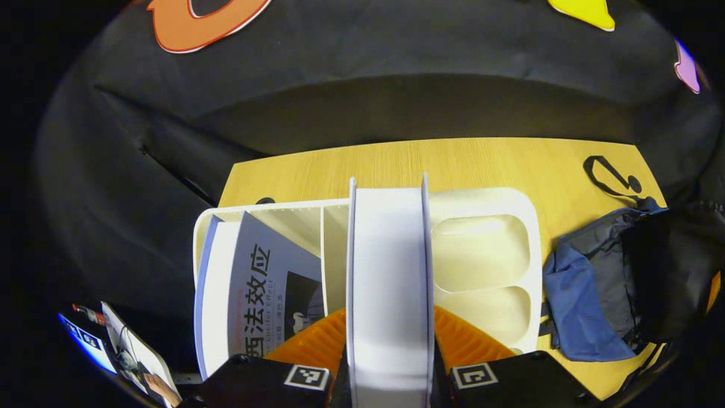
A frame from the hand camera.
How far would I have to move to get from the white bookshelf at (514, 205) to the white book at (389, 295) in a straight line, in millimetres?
139 mm
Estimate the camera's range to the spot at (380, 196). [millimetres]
125 mm
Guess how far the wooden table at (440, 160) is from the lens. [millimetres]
421 mm
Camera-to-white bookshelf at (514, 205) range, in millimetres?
168 mm
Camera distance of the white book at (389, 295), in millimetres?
101 mm
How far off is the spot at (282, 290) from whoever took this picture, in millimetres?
166 mm
